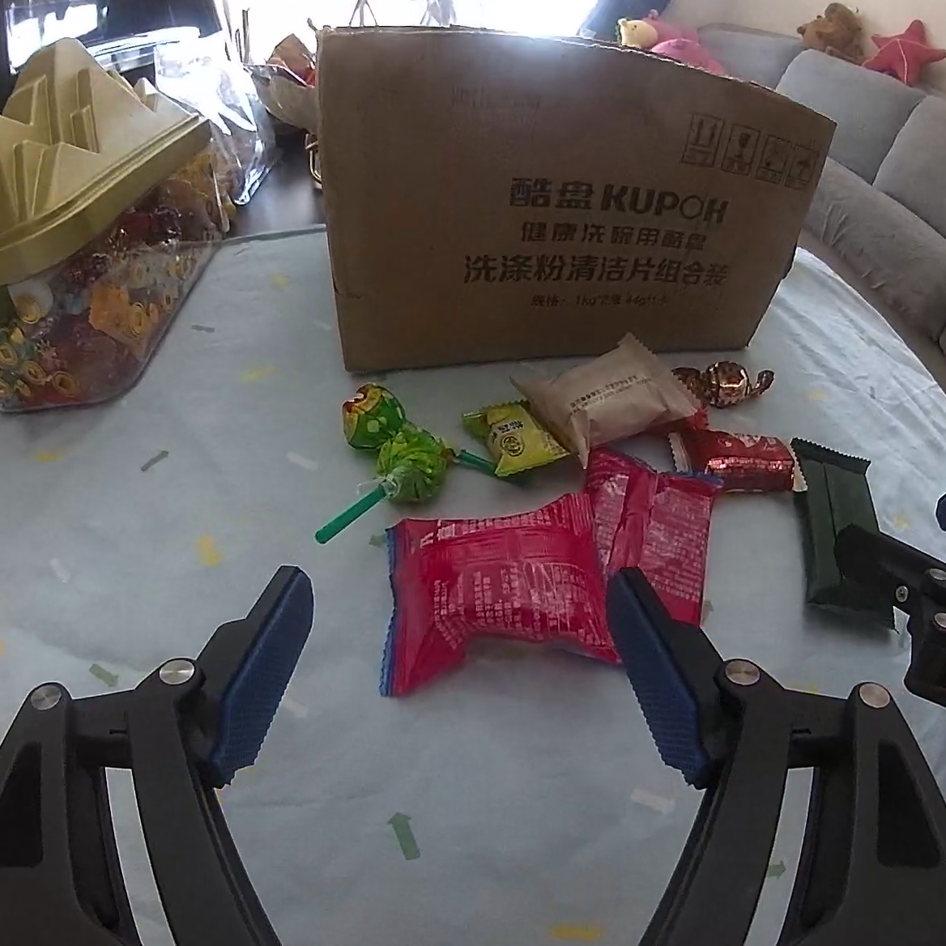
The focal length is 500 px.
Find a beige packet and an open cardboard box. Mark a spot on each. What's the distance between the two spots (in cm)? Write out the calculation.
Beige packet: pixel (607, 396), depth ~ 18.4 cm
Open cardboard box: pixel (562, 202), depth ~ 17.2 cm
Offset in the image plane ~ 7.7 cm
Depth offset = 18.4 - 17.2 = 1.2 cm
Total distance = sqrt(offset in the image plane**2 + depth offset**2) = sqrt(7.7**2 + 1.2**2) = 7.8 cm
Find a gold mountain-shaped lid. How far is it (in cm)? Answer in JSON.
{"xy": [68, 234], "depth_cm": 14.6}
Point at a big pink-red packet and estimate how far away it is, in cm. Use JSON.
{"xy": [501, 598], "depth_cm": 12.6}
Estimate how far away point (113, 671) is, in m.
0.12
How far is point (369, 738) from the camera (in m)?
0.12
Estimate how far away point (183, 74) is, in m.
0.32
